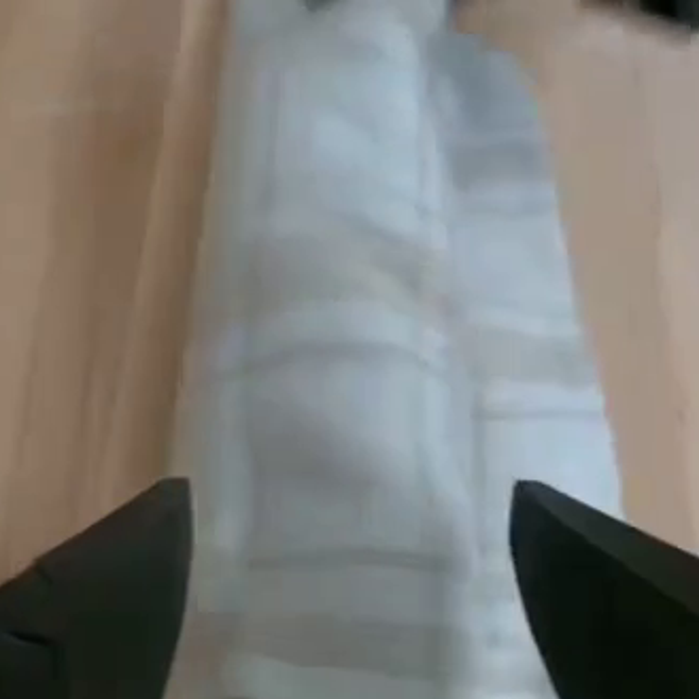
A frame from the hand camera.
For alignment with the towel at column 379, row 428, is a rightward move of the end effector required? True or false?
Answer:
true
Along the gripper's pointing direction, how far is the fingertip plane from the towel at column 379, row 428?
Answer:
4.4 cm from the fingertips.
